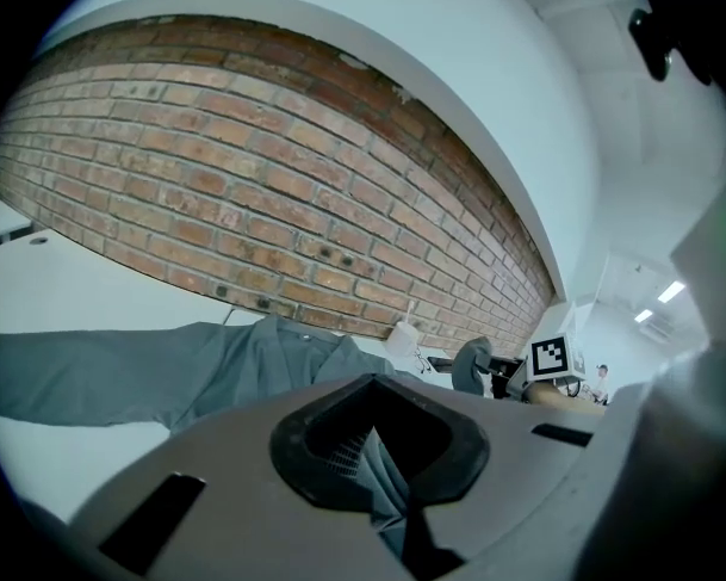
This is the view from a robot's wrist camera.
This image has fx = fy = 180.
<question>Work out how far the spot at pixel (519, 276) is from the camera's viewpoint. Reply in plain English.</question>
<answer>The camera is separated from the spot at pixel (519, 276) by 77.8 centimeters.</answer>
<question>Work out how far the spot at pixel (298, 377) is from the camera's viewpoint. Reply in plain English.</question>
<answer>The camera is separated from the spot at pixel (298, 377) by 31.7 centimeters.</answer>
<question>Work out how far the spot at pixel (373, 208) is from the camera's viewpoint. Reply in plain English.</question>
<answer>The camera is separated from the spot at pixel (373, 208) by 42.9 centimeters.</answer>
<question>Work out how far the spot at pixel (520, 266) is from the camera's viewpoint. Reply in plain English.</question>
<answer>The camera is separated from the spot at pixel (520, 266) by 75.1 centimeters.</answer>
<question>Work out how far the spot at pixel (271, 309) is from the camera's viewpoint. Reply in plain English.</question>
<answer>The camera is separated from the spot at pixel (271, 309) by 44.3 centimeters.</answer>
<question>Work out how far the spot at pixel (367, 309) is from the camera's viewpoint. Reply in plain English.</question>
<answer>The camera is separated from the spot at pixel (367, 309) by 53.9 centimeters.</answer>
